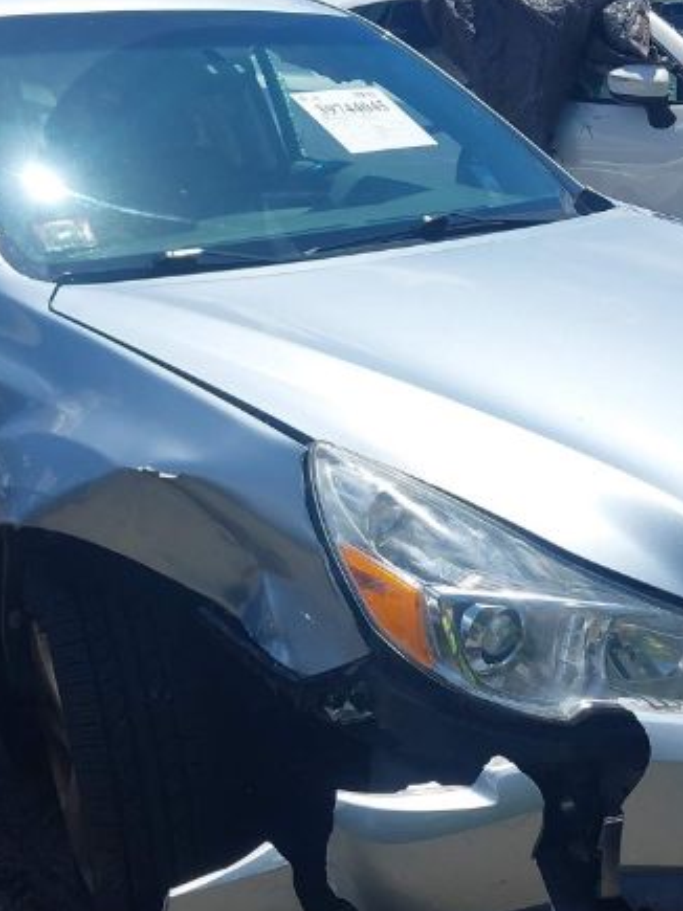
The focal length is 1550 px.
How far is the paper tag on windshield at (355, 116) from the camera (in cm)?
376.4
